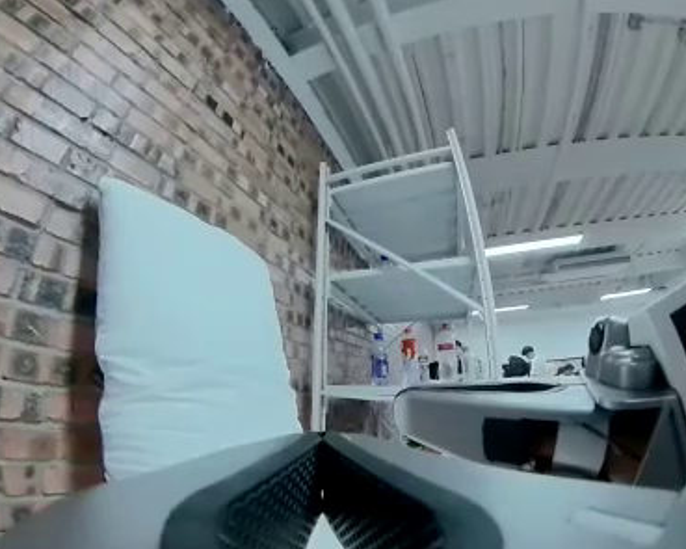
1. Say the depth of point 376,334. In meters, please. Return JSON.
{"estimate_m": 1.11}
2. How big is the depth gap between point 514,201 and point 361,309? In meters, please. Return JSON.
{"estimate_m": 1.57}
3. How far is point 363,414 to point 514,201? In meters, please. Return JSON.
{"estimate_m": 2.99}
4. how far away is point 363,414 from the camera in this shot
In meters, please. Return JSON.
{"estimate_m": 1.50}
